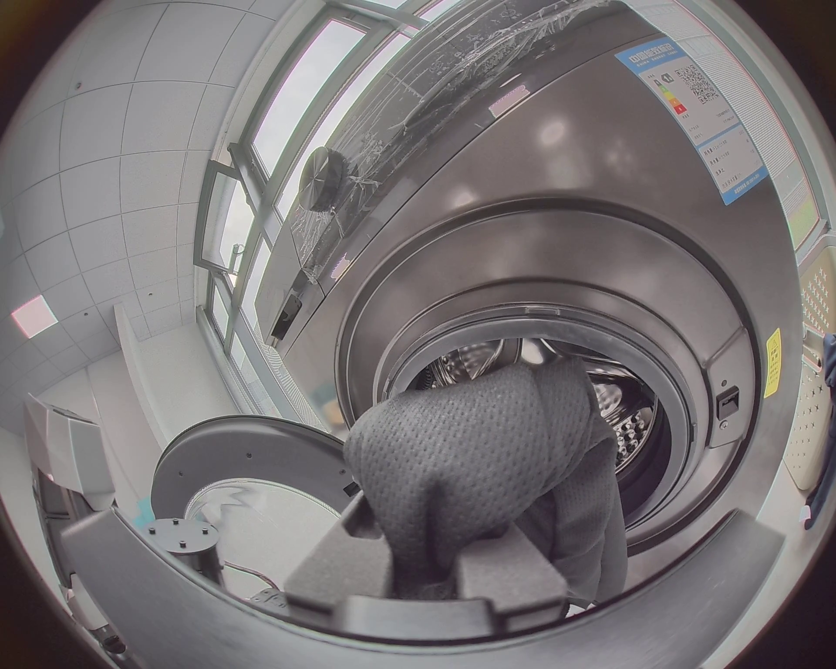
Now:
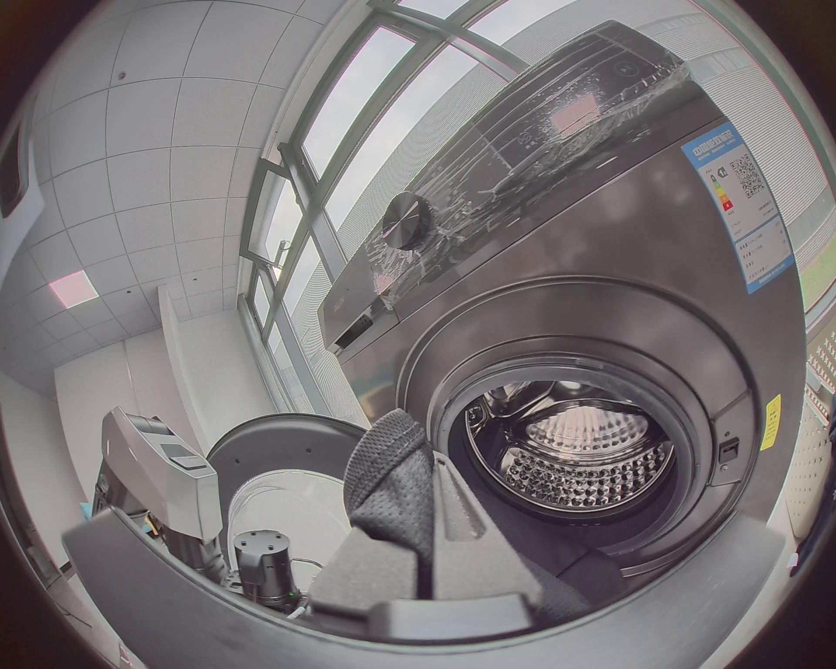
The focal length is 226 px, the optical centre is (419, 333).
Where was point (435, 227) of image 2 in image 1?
[348, 177]
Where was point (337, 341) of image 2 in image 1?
[273, 332]
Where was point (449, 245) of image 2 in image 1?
[364, 195]
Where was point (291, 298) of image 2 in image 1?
[249, 304]
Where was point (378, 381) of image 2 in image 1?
[317, 372]
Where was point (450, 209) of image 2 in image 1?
[362, 154]
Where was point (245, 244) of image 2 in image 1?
[198, 252]
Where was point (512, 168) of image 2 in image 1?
[423, 96]
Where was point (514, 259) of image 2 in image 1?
[436, 195]
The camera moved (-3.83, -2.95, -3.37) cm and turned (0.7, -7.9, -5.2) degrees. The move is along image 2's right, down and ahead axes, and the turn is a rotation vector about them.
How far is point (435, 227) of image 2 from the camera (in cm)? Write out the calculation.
Same point in image 1: (348, 177)
Lens distortion: too large to triangulate
Estimated depth ≈ 19.8 cm
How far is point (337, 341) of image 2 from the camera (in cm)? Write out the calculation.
Same point in image 1: (273, 332)
Lens distortion: too large to triangulate
Estimated depth ≈ 37.4 cm
